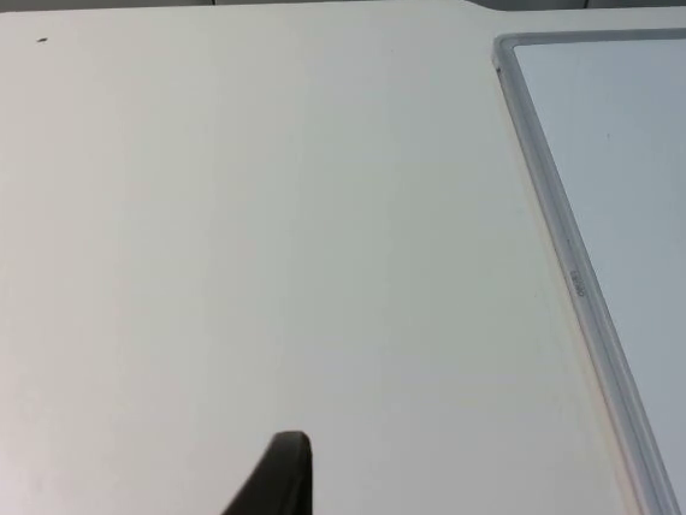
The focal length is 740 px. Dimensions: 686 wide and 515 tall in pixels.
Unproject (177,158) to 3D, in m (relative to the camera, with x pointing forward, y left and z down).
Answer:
(0.583, 0.130, -0.078)

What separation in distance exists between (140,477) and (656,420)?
0.960 ft

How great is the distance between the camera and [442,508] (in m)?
0.392

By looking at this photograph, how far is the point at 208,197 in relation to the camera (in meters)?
0.554

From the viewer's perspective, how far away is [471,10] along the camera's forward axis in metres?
0.731

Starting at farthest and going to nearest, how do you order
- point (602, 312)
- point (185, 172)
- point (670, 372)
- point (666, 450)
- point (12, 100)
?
point (12, 100) > point (185, 172) > point (602, 312) > point (670, 372) > point (666, 450)

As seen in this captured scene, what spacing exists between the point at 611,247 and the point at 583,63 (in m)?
0.222

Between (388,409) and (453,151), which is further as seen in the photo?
(453,151)

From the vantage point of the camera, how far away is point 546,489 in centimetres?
39.9

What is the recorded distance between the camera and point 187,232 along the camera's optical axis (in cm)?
52.9

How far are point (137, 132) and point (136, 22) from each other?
17.1 centimetres

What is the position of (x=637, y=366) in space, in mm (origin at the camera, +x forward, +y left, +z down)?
(449, -179, 66)

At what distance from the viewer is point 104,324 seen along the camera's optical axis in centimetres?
47.4

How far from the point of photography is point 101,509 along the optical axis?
0.392m

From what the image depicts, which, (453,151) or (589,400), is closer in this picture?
(589,400)

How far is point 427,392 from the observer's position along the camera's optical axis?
0.440 meters

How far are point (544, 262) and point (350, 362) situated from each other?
157 mm

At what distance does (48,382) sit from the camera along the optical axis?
1.460ft

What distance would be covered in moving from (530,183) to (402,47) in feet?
0.673

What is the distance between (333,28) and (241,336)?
36.6 centimetres

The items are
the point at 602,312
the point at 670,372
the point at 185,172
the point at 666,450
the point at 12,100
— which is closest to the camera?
the point at 666,450

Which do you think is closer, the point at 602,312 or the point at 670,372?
the point at 670,372

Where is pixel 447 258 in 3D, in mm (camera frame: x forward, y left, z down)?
(512, -72, 0)
